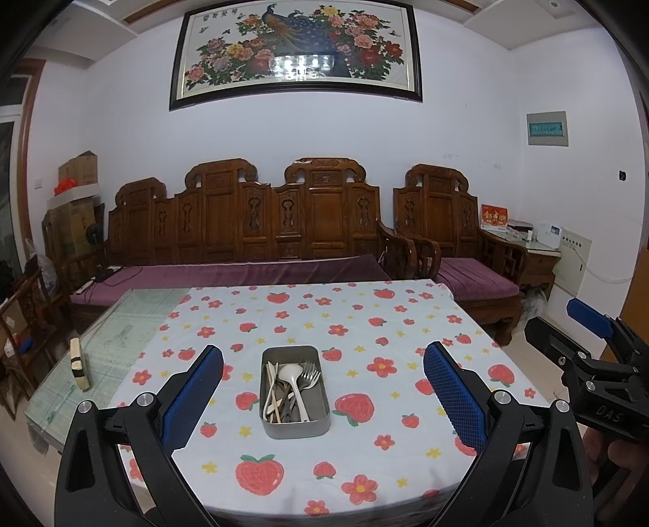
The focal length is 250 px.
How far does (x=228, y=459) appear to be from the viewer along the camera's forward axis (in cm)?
31.9

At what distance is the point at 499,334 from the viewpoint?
1281 millimetres

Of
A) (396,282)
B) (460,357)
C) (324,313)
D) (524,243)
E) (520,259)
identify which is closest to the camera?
(460,357)

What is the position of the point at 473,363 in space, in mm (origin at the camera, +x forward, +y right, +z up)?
(527, 383, -226)

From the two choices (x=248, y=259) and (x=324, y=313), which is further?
(x=248, y=259)

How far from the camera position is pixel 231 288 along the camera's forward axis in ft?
3.081

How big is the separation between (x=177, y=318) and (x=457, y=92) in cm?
224.6

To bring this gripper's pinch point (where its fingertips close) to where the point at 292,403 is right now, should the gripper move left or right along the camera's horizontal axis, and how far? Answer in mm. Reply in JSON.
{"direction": "left", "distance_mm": 61}

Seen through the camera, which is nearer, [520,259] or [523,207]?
[520,259]

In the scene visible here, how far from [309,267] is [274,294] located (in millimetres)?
555

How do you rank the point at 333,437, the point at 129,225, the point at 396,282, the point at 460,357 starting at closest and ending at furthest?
the point at 333,437, the point at 460,357, the point at 396,282, the point at 129,225

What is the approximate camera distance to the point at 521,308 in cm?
116.9

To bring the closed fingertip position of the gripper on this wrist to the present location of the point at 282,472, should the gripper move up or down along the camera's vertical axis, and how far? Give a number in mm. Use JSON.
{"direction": "down", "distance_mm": 284}

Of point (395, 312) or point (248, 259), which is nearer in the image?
point (395, 312)

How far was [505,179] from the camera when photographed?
154.8 centimetres

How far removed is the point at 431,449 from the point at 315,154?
5.281 feet

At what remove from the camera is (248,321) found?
726 mm

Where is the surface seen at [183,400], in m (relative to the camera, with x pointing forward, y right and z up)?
(0.068, -0.049, -0.043)

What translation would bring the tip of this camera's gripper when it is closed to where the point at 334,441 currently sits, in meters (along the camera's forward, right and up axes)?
(0.238, 0.019, -0.258)

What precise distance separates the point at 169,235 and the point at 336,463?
1.720 meters

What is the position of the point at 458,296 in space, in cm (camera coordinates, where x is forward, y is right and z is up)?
(109.5, 66.0, -10.1)

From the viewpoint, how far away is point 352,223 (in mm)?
1573

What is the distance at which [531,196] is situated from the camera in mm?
1586

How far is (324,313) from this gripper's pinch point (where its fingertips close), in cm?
65.4

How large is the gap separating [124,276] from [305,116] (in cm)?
162.7

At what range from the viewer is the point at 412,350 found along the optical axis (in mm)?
599

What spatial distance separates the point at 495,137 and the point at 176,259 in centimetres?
263.4
